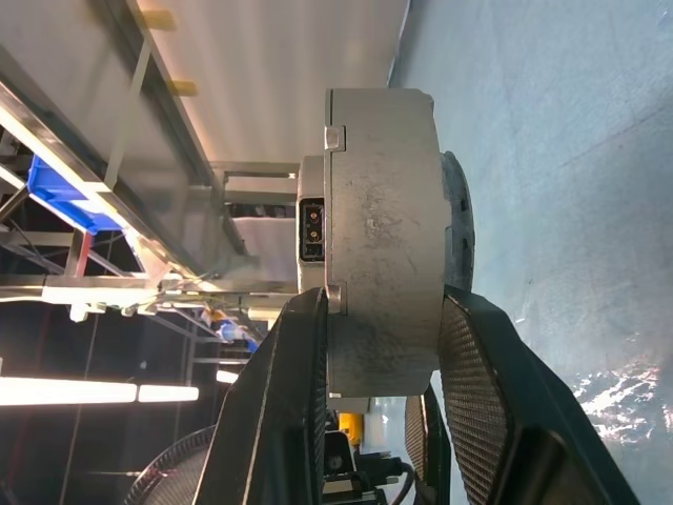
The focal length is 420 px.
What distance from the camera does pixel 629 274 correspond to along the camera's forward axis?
17.4 centimetres

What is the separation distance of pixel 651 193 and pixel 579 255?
0.050m

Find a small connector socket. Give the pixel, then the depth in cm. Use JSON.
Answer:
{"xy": [312, 225], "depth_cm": 10.7}

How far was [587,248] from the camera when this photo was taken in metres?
0.203

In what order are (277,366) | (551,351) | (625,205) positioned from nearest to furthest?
1. (277,366)
2. (625,205)
3. (551,351)

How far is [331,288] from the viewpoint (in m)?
0.091

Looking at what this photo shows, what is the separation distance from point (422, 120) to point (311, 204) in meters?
0.035

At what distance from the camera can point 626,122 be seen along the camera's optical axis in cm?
18.4

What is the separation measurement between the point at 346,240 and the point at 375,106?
39 millimetres

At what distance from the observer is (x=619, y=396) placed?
174mm

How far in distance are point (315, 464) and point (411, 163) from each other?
0.217ft

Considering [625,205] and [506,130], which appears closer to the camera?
[625,205]

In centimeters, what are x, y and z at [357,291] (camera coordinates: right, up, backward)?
(0.5, -0.8, -9.1)

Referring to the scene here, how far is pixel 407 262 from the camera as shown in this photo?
0.295ft

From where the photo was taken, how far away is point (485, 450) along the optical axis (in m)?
0.067

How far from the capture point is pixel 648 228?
0.543ft

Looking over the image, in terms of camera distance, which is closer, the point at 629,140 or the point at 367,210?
the point at 367,210

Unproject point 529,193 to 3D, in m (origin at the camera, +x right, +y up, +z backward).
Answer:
(0.124, 0.039, -0.264)
